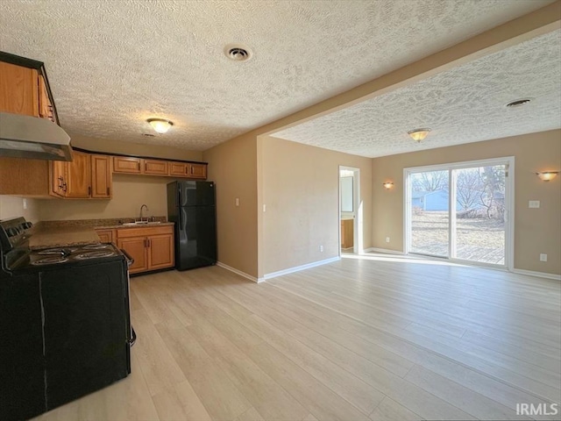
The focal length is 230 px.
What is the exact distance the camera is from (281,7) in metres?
1.44

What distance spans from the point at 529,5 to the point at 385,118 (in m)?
1.86

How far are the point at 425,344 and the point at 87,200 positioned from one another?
18.0ft

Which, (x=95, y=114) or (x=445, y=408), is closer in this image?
(x=445, y=408)

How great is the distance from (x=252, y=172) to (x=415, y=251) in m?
4.48

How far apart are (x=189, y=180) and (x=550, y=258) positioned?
6778 mm

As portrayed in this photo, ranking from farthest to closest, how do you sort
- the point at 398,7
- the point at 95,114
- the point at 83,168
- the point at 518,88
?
the point at 83,168
the point at 95,114
the point at 518,88
the point at 398,7

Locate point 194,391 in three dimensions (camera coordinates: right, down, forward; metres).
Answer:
(-0.61, 1.27, 1.65)

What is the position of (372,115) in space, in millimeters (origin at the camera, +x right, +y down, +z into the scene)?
(1252, -1287, 3168)

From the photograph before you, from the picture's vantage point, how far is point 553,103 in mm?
2820

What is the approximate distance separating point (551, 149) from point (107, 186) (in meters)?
7.68

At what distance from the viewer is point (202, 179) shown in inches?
207

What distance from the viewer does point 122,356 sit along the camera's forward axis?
1787 millimetres

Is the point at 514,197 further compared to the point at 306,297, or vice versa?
the point at 514,197

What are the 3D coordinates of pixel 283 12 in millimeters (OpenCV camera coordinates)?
(19, -1253, 1483)

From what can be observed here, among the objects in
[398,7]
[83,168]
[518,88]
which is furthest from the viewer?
[83,168]

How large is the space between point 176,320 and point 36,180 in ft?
6.18

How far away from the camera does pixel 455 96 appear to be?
262 centimetres

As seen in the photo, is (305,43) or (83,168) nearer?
(305,43)

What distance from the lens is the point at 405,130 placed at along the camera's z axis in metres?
3.84

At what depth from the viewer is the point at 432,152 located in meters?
5.29

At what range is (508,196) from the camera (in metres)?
4.34

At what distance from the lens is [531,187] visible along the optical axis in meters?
4.11
